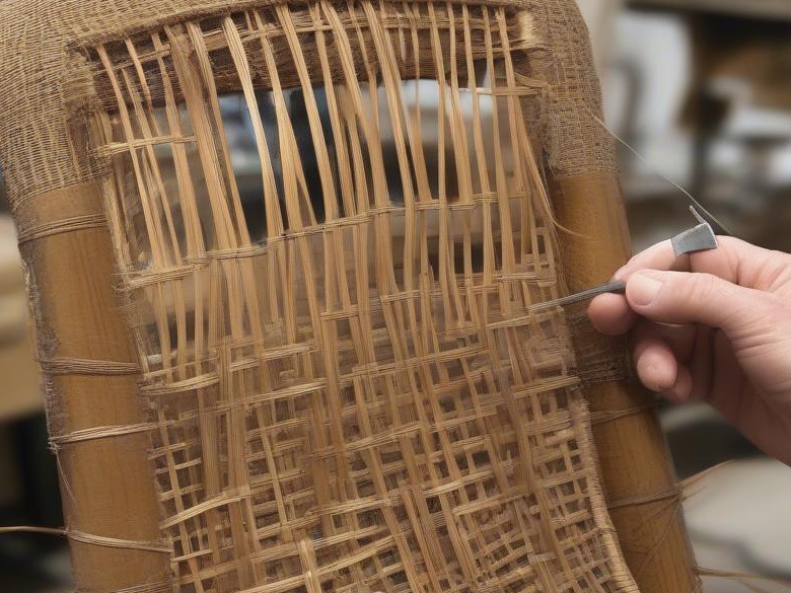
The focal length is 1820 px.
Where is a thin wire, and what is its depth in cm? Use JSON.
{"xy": [654, 169], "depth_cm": 97.5}
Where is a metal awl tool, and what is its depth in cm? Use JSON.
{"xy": [680, 248], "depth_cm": 95.6}
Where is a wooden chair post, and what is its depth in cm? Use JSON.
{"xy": [633, 442], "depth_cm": 97.1}
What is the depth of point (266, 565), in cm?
88.0
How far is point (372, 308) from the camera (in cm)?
91.3
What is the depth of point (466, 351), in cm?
92.8
